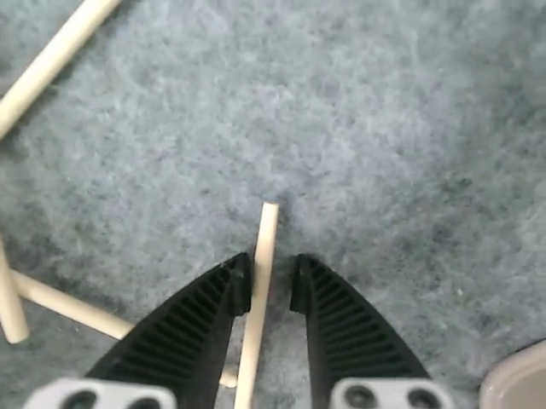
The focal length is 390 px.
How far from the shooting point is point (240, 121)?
12.2 centimetres

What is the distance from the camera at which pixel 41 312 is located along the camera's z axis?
140mm

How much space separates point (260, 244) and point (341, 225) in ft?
0.093

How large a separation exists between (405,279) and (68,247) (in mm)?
117

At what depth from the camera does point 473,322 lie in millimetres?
144

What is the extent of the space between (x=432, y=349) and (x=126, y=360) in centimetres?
11.4

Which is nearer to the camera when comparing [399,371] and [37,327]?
[399,371]

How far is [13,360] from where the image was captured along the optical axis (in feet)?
0.475

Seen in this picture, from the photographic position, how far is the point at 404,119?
124mm

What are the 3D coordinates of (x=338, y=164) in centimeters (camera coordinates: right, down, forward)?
(2.3, -1.2, 12.6)

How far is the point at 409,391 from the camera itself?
73 millimetres

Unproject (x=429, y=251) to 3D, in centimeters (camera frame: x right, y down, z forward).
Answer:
(5.6, 1.8, 13.6)

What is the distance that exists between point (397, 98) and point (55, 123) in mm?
108

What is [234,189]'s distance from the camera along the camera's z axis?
12.7 cm

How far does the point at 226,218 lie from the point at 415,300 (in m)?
0.074

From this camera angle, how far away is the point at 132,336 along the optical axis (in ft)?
0.293

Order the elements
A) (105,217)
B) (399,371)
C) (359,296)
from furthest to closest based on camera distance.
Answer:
(105,217)
(359,296)
(399,371)

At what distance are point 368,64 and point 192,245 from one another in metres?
0.082

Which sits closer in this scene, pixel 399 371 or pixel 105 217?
pixel 399 371

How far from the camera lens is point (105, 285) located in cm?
13.6

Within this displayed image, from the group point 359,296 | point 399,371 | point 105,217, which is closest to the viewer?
point 399,371

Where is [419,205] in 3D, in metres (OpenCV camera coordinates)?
(0.051, 0.002, 0.131)

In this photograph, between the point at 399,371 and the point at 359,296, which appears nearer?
the point at 399,371
